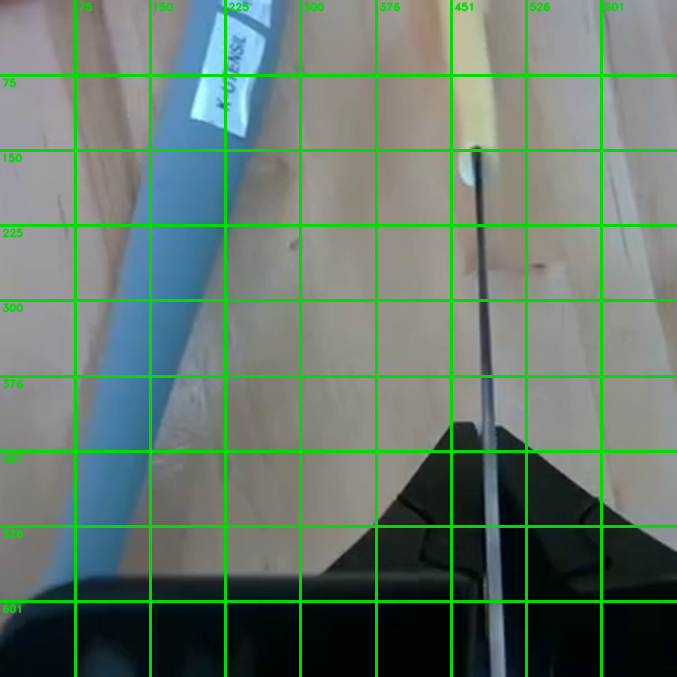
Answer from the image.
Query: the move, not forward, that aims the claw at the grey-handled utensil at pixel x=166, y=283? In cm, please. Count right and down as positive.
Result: (-6.3, -2.5)
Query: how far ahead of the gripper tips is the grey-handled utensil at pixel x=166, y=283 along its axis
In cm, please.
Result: 2.5
